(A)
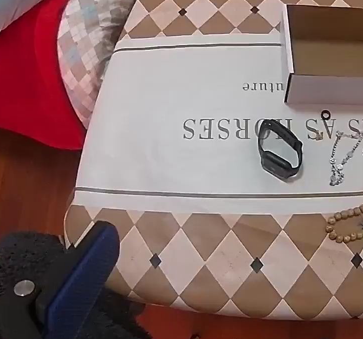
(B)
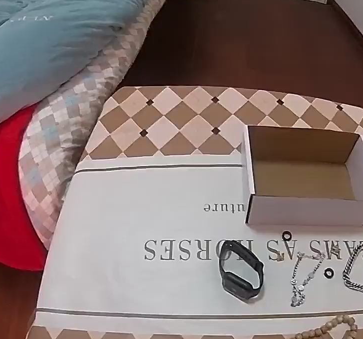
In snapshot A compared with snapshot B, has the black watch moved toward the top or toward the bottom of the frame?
Toward the top.
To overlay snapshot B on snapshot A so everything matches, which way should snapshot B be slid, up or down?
Up.
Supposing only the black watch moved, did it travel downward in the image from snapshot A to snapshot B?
Yes.
